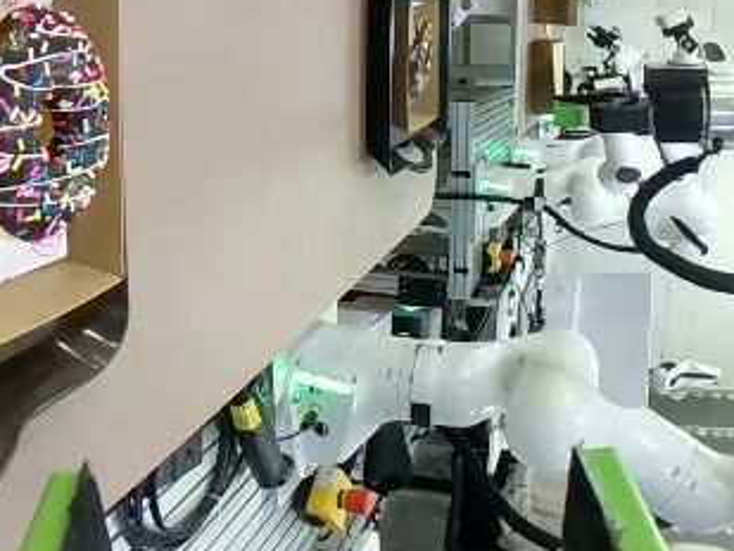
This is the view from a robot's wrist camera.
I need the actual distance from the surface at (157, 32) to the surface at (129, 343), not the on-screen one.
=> 17.7 cm
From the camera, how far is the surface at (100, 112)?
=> 34.8 cm
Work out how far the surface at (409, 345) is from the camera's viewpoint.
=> 110.8 cm
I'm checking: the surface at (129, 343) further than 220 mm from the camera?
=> yep
